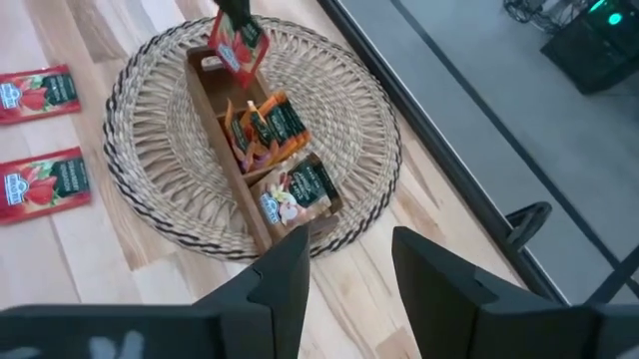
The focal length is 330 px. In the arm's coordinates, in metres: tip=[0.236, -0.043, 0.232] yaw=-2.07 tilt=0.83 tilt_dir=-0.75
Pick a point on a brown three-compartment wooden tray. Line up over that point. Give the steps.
Brown three-compartment wooden tray: at (262, 234)
Where the gripper would land: (264, 300)
Offset right in the picture ≈ -0.012 m
Offset up in the picture ≈ 0.055 m
Picture right, in the arm's axes = (cos(yaw), sin(yaw)) = (cos(-2.07), sin(-2.07)) = (-0.479, -0.878)
Picture up, in the arm's axes = (-sin(yaw), cos(yaw)) = (0.878, -0.479)
Move = offset right × picture right + offset up × picture up = -0.012 × (-0.479, -0.878) + 0.055 × (0.878, -0.479) = (0.054, -0.016) m
Target = tip + move = (0.236, -0.043) + (0.054, -0.016) = (0.290, -0.059) m
Length of the move = √(0.054² + (-0.016)²) = 0.056 m
Lined up already (within 0.02 m)? 0.056 ≥ 0.02, so no
